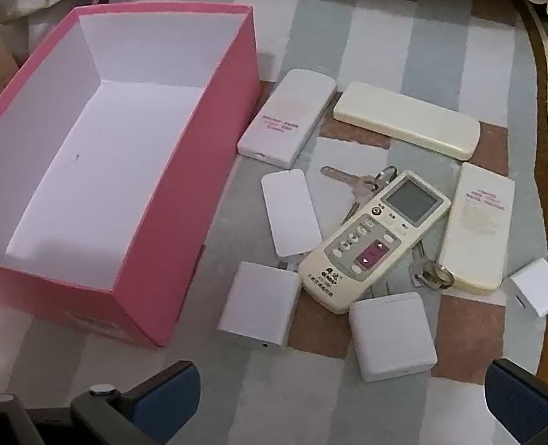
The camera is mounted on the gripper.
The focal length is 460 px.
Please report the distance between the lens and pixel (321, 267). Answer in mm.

~347 millimetres.

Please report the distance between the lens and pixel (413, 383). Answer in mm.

~310 millimetres.

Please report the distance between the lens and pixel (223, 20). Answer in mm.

~401 millimetres.

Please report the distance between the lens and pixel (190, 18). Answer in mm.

~405 millimetres.

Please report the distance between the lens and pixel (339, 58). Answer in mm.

~482 millimetres.

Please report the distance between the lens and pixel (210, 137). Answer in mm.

~357 millimetres.

